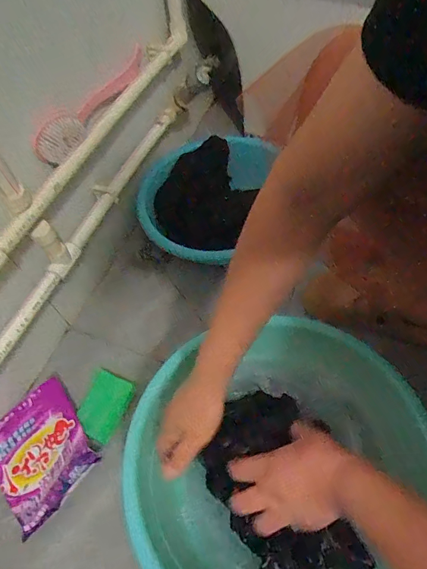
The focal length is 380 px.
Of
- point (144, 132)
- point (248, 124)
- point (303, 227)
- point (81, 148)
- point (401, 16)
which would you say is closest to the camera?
point (401, 16)

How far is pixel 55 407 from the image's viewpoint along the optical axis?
2.113 ft

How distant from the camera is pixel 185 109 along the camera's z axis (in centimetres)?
88.2

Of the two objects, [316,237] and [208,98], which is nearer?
[316,237]

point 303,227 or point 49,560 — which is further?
point 49,560

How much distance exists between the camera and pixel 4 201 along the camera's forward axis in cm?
50.4

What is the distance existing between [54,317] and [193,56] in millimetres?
635

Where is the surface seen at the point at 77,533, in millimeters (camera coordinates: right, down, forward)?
(-205, 376, 566)

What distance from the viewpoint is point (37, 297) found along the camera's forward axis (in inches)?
23.39

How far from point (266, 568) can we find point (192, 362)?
263mm

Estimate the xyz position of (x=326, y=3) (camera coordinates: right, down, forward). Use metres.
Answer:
(0.259, -0.648, 0.863)

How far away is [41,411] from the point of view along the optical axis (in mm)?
647

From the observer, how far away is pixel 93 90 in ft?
2.00

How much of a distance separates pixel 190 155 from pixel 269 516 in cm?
72.9

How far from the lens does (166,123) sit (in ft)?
2.74

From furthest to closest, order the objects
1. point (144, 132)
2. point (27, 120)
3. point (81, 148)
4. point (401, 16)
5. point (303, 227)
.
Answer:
point (144, 132) → point (81, 148) → point (27, 120) → point (303, 227) → point (401, 16)

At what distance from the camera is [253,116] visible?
3.317 feet

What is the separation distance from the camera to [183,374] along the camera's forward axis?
1.709 ft

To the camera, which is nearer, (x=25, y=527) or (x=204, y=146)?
(x=25, y=527)

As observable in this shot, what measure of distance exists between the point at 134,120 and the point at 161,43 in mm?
206

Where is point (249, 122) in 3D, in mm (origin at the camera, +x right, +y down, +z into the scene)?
(97, -438, 1011)

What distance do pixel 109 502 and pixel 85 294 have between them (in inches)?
16.39

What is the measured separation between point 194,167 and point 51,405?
0.60 m
